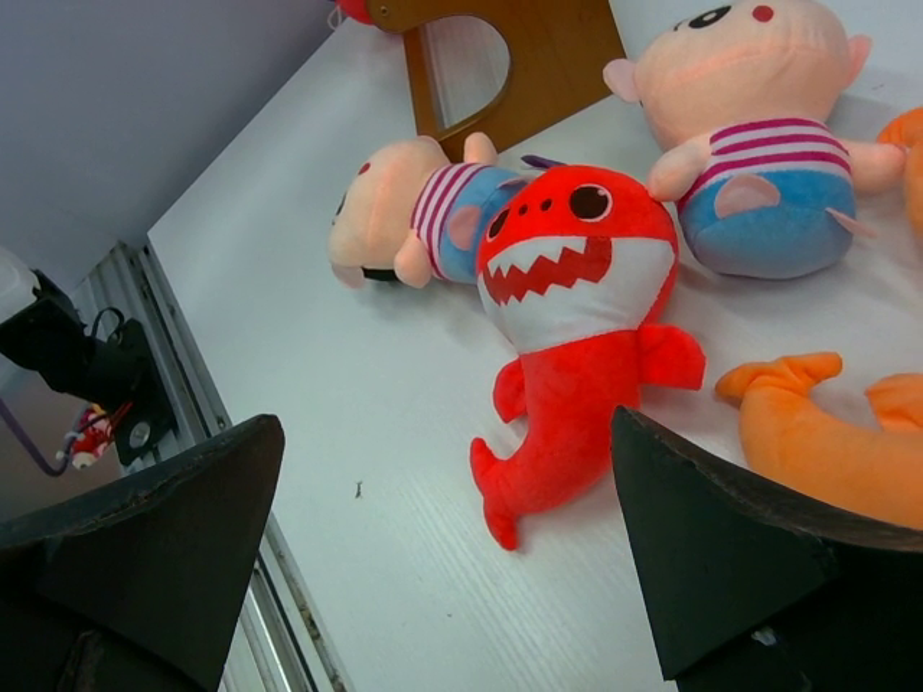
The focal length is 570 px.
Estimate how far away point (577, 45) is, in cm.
42.3
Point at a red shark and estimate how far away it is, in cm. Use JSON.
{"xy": [579, 263], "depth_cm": 29.2}
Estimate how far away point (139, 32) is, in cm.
67.5
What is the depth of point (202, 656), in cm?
10.4
